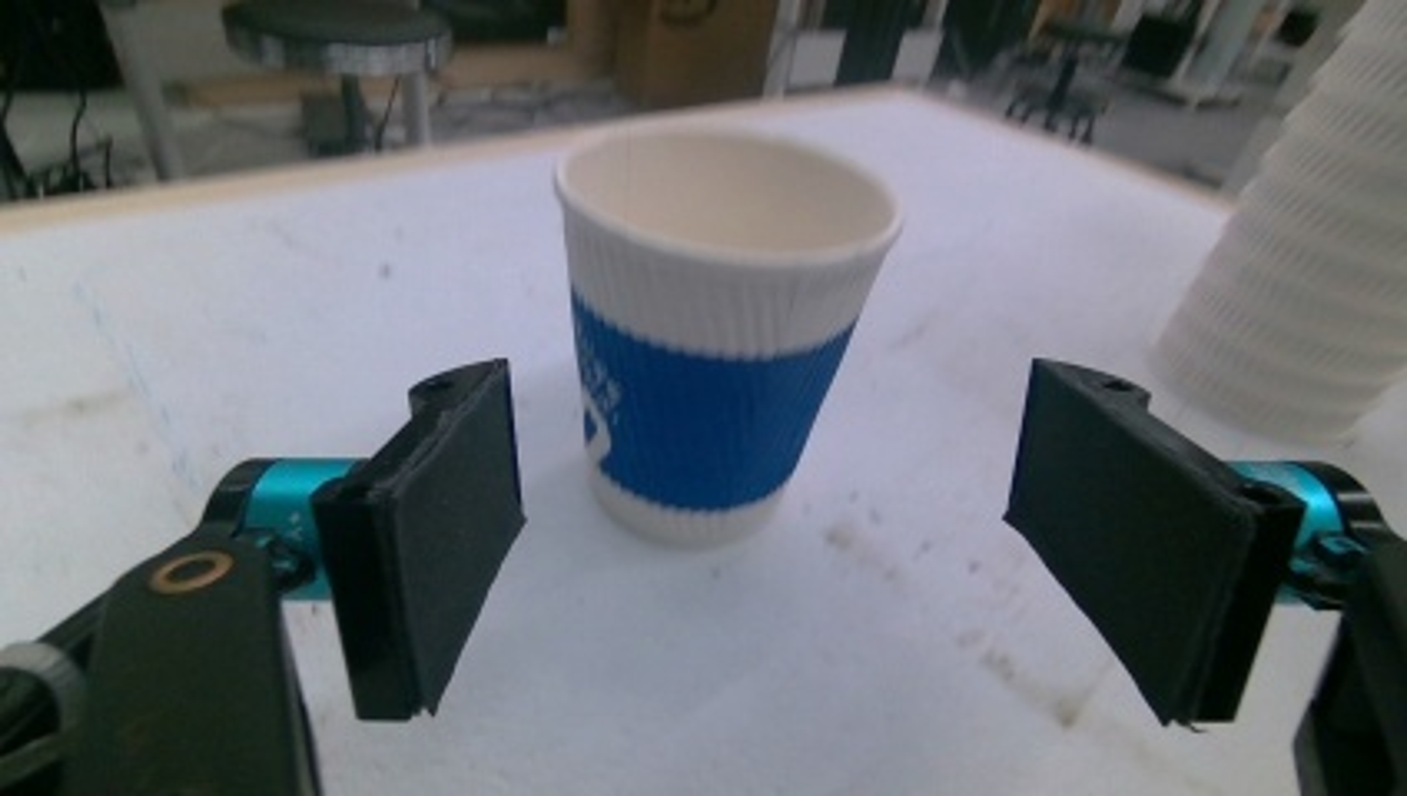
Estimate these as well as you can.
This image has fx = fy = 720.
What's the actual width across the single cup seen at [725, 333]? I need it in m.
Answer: I'd estimate 0.065 meters.
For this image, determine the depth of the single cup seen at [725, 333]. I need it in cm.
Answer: The single cup seen at [725, 333] sits about 14.1 centimeters away.
